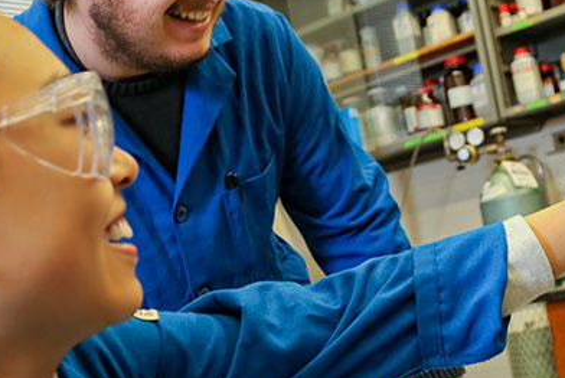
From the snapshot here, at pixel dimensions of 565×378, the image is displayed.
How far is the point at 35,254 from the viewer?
65 centimetres

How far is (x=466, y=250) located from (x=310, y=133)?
62 cm

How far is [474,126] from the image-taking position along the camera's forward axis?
3.31 metres

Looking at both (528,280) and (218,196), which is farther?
(218,196)

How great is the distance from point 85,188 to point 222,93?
2.36ft

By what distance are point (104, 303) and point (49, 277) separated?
0.05 metres

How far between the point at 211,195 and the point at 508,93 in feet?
7.09

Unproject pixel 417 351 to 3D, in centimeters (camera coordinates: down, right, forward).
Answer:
(15, 13, 92)

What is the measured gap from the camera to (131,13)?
1318mm

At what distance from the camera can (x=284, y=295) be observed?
0.96 m

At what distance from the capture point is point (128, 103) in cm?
139

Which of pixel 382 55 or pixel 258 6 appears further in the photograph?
pixel 382 55

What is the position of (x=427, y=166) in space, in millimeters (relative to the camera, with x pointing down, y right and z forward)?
(-90, 579, 3873)

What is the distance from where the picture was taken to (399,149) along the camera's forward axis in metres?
3.68

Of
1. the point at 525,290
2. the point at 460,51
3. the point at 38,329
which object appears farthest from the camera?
the point at 460,51

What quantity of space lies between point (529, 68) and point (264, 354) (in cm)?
252

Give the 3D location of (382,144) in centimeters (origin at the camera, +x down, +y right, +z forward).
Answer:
(-17, 39, 377)

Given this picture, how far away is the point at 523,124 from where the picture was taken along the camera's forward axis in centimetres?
343

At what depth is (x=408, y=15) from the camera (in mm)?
3657

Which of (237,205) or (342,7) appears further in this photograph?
(342,7)

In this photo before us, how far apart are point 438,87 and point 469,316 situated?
9.38 ft

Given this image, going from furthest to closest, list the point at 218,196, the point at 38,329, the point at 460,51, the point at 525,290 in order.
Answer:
the point at 460,51, the point at 218,196, the point at 525,290, the point at 38,329

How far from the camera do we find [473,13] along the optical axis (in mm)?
3310
